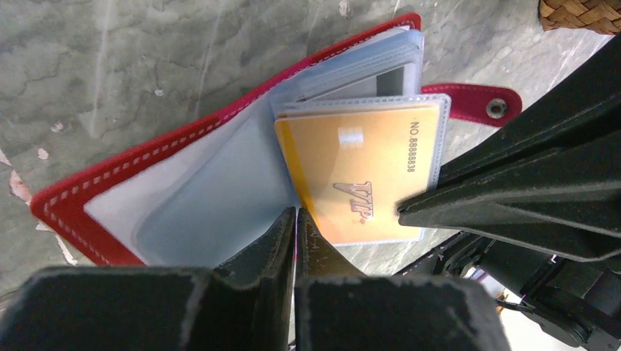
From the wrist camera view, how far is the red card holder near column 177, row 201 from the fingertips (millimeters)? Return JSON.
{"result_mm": 54}
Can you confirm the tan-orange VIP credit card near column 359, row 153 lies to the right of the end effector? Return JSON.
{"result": true}
